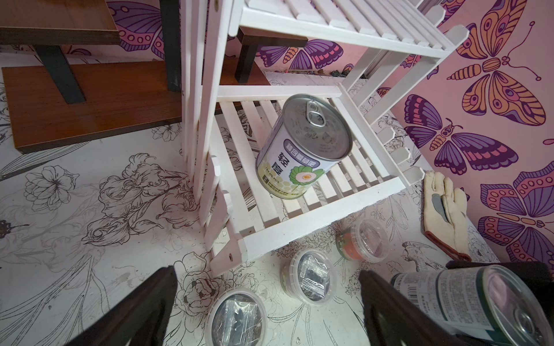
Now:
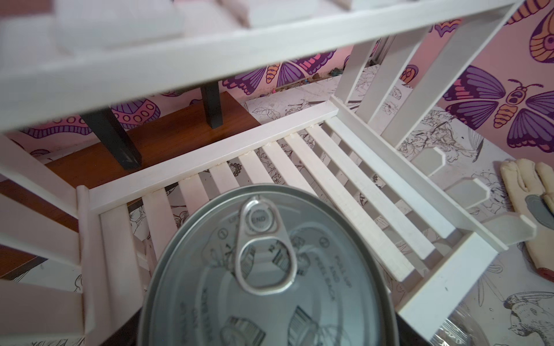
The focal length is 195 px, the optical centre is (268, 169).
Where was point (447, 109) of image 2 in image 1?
[405, 128]
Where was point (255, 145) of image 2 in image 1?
[289, 96]
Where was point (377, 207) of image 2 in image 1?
[353, 153]
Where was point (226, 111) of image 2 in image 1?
[250, 73]
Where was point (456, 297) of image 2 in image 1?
[381, 197]
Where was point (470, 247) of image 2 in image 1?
[393, 182]
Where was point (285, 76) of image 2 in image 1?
[298, 62]
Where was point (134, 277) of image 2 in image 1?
[219, 142]
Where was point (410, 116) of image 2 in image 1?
[383, 106]
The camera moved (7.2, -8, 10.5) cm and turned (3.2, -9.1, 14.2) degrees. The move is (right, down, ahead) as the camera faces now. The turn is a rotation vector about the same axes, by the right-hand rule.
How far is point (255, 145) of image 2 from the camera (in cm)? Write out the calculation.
Match in image 1: (289, 96)
Lens distortion: small
Without the rotation = (289, 96) rotated by (-3.2, 9.1, -14.2) degrees = (303, 100)
Disparity in x = 303 − 255 = 48 px
Pixels from centre = 303 − 268 = 35 px
Depth = (focal length × move right − pixels from centre × move ahead) ÷ disparity = (195 × 7.2 − 35 × 10.5) ÷ 48 = (1404 − 367.5) ÷ 48 = 1036.5 ÷ 48 = 21.6 cm
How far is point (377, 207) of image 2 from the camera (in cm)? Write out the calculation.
Match in image 1: (353, 153)
Lens distortion: small
Without the rotation = (353, 153) rotated by (-3.2, 9.1, -14.2) degrees = (386, 137)
Disparity in y = 137 − 207 = -70 px
Pixels from centre = 137 − 169 = -32 px
Depth = (focal length × move down − pixels from centre × move ahead) ÷ disparity = (195 × (-8) − (-32) × 10.5) ÷ (-70) = (-1560 − (-336)) ÷ (-70) = -1224 ÷ (-70) = 17.5 cm
